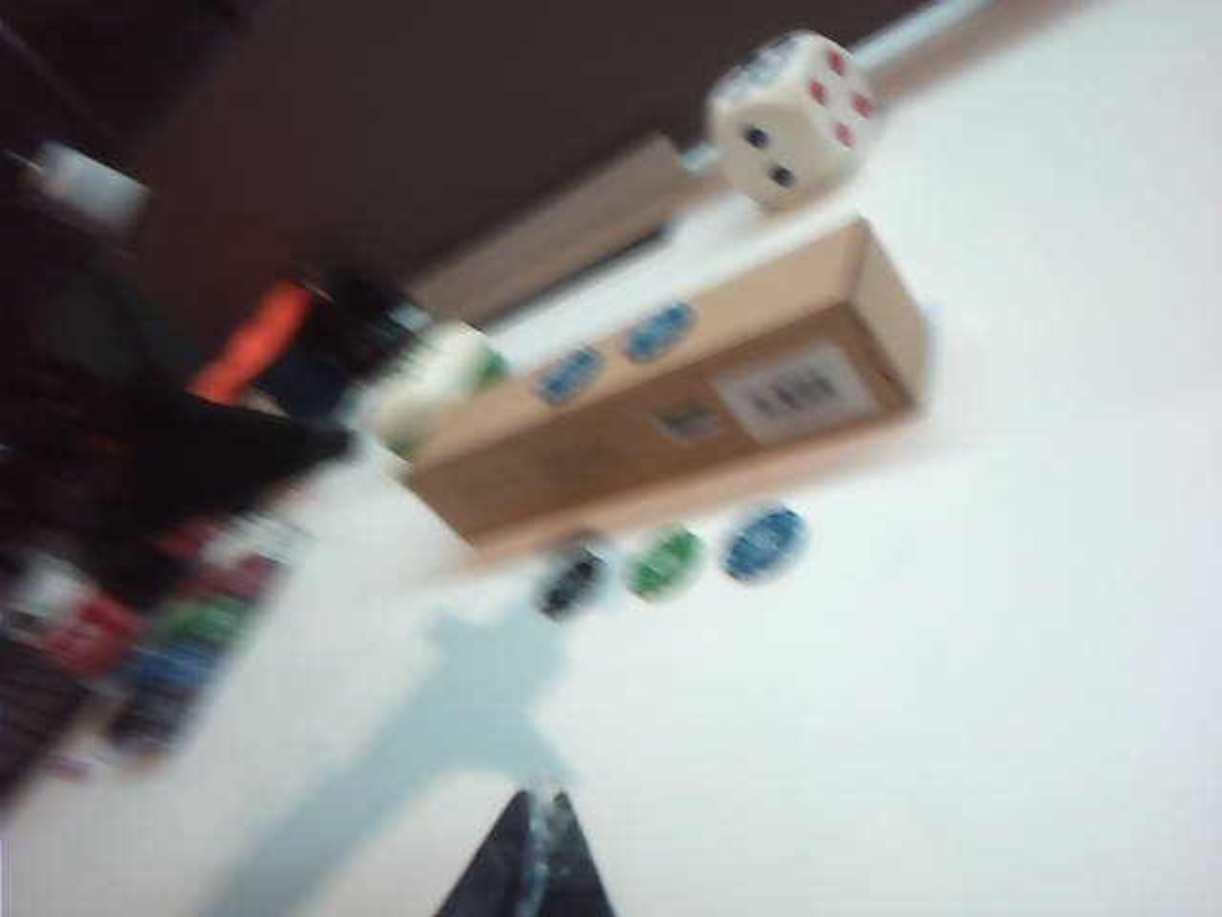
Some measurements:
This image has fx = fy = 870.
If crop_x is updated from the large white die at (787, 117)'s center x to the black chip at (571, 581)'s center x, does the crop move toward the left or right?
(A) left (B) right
(A)
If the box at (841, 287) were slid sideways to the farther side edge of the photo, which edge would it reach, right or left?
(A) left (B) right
(A)
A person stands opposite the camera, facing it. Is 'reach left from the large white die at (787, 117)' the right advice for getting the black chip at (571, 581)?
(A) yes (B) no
(B)
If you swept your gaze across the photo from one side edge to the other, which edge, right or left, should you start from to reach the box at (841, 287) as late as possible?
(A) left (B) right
(A)
